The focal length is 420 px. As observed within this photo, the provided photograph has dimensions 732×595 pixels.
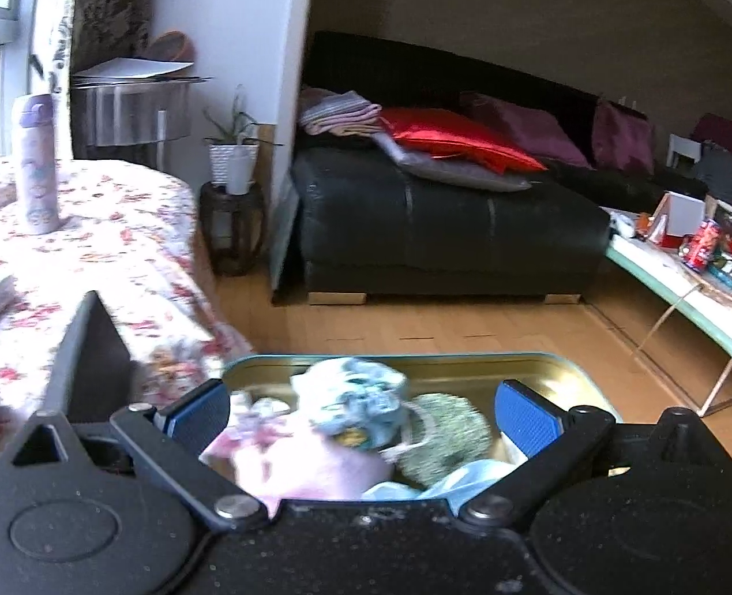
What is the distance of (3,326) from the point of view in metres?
0.272

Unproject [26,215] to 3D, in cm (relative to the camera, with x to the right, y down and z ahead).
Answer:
(-43.6, -9.9, 41.7)

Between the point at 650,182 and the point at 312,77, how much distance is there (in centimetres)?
217.3

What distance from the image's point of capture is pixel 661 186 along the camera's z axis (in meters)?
2.273

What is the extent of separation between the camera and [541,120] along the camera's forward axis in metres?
2.122

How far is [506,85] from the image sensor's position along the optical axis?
220.8 centimetres

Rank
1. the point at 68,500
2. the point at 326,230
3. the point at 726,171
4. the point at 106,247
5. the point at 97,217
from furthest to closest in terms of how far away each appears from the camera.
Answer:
the point at 726,171
the point at 326,230
the point at 97,217
the point at 106,247
the point at 68,500

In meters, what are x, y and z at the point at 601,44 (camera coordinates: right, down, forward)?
(1.635, -1.720, 2.249)

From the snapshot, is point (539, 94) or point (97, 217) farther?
point (539, 94)

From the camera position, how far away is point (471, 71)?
214.4cm

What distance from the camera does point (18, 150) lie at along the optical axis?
378mm

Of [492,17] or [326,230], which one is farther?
[492,17]

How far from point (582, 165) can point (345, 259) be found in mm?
1640

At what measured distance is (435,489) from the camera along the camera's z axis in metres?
0.181

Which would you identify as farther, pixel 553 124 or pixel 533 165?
pixel 553 124

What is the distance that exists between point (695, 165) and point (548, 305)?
8.573 ft

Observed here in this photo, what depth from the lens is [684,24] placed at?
2.219 m

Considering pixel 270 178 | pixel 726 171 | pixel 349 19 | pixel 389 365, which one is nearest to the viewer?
pixel 389 365

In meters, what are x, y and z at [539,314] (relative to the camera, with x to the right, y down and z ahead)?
(0.525, 0.054, 1.231)

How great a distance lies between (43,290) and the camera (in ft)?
1.077

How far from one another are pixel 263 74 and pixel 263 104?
8.9 cm

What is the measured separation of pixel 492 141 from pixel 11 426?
1.114 metres

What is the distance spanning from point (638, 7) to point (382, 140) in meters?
2.776
